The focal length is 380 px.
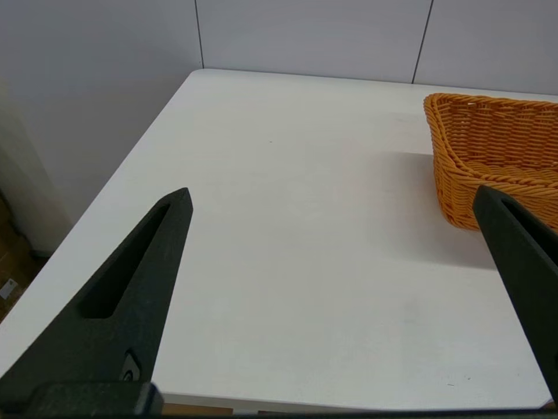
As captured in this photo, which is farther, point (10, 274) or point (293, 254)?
point (10, 274)

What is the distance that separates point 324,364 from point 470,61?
0.620 m

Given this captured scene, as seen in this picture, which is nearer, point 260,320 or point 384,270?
point 260,320

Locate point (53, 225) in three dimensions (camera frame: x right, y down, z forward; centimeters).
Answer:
(-67.1, 4.9, 117.7)

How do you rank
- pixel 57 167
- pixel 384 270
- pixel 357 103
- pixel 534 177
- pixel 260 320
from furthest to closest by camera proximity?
pixel 57 167 → pixel 357 103 → pixel 534 177 → pixel 384 270 → pixel 260 320

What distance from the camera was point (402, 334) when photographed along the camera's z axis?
0.299 meters

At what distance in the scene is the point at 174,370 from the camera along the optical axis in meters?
0.278

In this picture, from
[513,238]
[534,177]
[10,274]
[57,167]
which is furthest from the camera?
[10,274]

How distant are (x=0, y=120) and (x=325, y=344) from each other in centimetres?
97.7

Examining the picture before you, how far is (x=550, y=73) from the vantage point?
0.648 metres

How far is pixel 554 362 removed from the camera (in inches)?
3.05

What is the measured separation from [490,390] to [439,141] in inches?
9.27

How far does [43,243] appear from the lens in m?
1.243

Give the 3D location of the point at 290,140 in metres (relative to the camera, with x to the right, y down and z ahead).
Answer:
(0.017, -0.096, 0.526)

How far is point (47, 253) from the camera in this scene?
1.277m

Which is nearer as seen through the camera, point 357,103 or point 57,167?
point 357,103

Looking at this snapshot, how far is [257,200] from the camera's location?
0.426 metres

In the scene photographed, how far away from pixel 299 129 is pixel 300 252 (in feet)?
0.799

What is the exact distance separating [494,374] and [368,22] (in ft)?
1.870

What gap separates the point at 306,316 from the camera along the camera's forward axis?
31.3 cm

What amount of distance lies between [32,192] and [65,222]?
12.0cm

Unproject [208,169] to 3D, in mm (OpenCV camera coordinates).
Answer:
(-84, -49, 469)

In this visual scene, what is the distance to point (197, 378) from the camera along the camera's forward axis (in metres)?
0.273
